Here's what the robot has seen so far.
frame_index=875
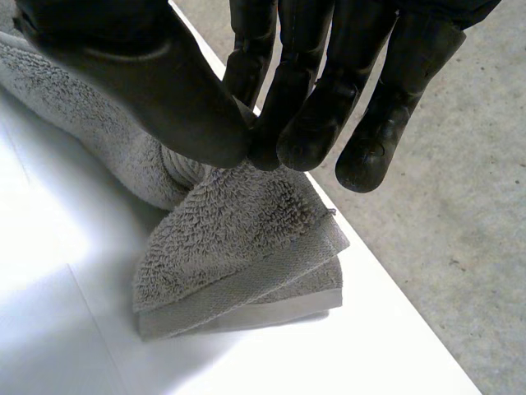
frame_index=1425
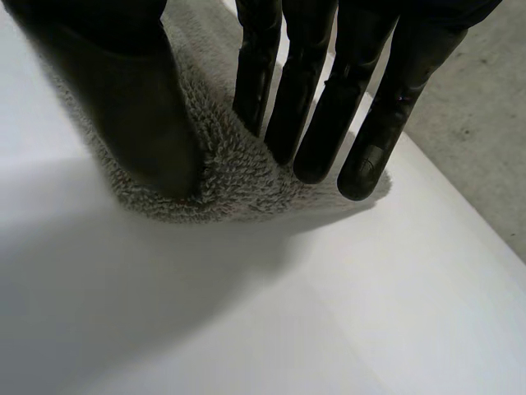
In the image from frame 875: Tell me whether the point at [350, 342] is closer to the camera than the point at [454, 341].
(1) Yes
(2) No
(1)
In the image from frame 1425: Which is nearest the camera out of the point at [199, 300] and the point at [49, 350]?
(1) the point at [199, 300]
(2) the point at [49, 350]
(2)
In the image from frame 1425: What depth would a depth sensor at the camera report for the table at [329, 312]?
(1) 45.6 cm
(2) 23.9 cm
(2)
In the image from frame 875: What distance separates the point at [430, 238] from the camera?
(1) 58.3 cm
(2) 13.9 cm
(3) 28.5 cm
(1)
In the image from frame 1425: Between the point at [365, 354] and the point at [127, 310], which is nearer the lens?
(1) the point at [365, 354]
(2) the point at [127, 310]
(2)
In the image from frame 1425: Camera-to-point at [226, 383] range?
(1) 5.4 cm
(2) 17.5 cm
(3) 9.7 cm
(2)
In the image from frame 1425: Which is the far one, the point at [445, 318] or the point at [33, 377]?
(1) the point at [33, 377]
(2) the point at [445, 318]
(2)
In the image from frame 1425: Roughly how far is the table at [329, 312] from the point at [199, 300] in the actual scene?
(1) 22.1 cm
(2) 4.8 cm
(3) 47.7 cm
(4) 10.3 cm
(4)
